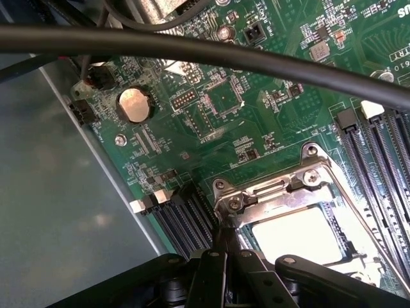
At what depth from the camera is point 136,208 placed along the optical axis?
6.22 inches

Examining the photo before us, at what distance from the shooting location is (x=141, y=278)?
88mm

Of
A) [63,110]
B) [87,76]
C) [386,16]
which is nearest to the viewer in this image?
[386,16]

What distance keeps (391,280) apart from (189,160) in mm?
139

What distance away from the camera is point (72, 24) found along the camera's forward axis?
0.485 feet

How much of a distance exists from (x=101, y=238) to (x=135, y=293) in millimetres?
72

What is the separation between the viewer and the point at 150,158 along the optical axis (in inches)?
6.45

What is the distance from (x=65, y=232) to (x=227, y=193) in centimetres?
9.1

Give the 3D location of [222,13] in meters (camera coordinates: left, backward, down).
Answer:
(-0.009, -0.122, -0.070)

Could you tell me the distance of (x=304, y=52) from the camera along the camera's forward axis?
119 millimetres

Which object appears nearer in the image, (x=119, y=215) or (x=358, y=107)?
(x=358, y=107)

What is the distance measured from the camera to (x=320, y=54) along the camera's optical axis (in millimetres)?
117

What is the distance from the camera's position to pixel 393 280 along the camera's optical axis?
5.79 inches

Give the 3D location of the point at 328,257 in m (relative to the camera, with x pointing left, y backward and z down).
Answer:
(-0.072, -0.145, 0.059)

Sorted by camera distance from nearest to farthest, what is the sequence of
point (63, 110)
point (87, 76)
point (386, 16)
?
point (386, 16) → point (87, 76) → point (63, 110)

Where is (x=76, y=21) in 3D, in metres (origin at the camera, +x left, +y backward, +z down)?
(0.076, -0.147, -0.080)

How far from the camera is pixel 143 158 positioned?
0.17 m

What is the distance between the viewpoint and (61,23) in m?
0.16

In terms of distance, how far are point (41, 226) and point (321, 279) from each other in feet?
0.41

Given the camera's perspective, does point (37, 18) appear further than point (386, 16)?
Yes

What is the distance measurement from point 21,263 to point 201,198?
3.83 inches

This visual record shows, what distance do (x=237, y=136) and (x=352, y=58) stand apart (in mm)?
66

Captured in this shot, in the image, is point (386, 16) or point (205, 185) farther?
point (205, 185)
